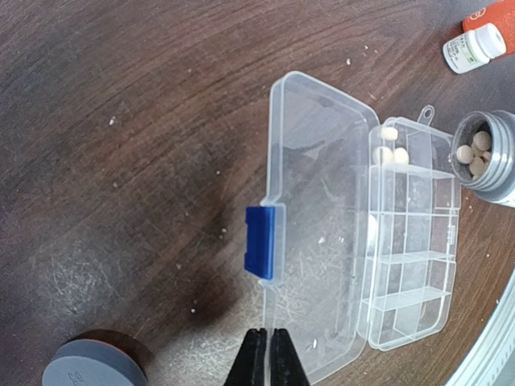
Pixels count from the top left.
Seen from the camera, which direction should I sweep my arm to get from the bottle at pixel (469, 51) over to the grey cap at pixel (84, 362): left or right?
A: right
B: left

B

As seen from the camera, a string stretched from the gripper to the bottle at pixel (469, 51) would run in which direction, left or right?
A: left
B: right

B

